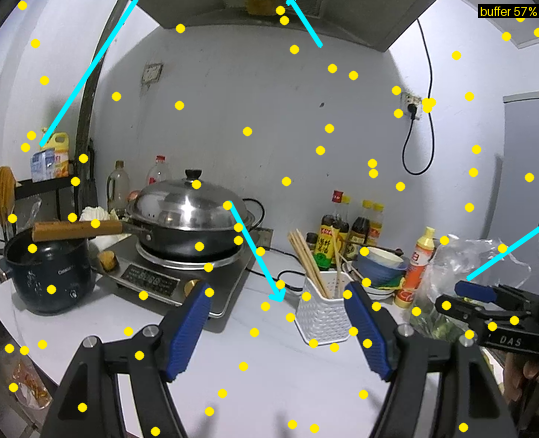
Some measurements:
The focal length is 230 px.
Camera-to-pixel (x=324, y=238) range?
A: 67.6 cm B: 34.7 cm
A
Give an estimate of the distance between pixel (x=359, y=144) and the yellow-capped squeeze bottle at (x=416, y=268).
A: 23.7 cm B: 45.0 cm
B
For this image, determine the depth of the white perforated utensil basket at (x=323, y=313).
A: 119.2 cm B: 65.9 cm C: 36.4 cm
C
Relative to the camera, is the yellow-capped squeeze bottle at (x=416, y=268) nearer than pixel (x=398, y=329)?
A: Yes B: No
B
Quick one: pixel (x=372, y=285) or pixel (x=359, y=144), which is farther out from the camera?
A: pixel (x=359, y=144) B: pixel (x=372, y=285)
A
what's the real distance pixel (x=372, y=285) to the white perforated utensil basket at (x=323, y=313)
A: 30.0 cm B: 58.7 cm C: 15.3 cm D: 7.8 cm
A
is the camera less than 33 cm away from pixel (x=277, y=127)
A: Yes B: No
B
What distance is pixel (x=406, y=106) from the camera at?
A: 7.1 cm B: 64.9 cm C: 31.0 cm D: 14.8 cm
B
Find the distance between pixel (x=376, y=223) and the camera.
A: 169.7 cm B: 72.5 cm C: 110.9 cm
B
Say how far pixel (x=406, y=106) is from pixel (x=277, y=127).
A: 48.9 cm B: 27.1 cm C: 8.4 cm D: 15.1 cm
A
